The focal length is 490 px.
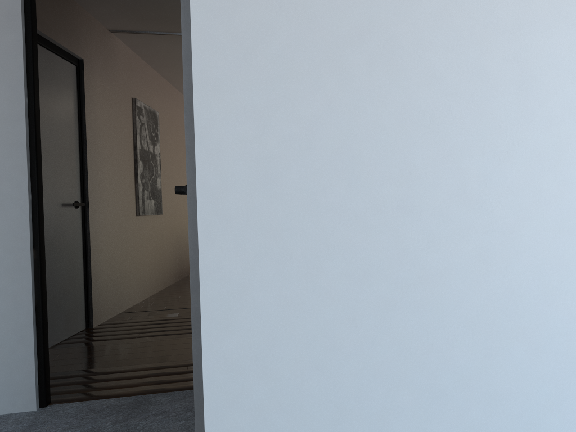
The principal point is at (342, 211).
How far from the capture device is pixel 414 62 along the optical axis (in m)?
1.01

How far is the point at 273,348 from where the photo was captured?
999mm

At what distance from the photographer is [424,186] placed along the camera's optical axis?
102 cm

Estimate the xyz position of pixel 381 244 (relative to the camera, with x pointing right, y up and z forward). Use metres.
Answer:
(0.08, -0.07, 1.01)

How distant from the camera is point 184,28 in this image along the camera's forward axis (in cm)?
156

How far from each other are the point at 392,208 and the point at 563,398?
0.54 meters

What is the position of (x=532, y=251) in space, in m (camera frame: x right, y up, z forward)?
(0.40, -0.08, 1.03)

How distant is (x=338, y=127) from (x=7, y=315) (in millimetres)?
2049

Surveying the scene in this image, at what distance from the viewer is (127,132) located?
4715 mm

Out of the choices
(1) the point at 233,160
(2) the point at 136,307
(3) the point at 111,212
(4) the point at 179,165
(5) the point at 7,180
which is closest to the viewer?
(1) the point at 233,160

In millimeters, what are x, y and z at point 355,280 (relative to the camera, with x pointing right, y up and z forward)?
(26, -141, 1009)

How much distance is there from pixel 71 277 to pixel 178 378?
1552 millimetres

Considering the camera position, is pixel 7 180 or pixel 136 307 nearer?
pixel 7 180

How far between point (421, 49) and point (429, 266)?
0.45m

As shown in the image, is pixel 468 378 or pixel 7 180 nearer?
pixel 468 378

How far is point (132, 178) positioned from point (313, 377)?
4343 millimetres

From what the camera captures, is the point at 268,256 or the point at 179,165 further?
the point at 179,165

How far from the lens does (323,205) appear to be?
3.29 ft

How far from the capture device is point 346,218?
101cm

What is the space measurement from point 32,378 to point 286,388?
73.0 inches

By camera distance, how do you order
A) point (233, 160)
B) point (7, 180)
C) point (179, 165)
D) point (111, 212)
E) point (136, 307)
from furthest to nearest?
point (179, 165) → point (136, 307) → point (111, 212) → point (7, 180) → point (233, 160)

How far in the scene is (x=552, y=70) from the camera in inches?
40.6

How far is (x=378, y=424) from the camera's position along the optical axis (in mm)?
1014
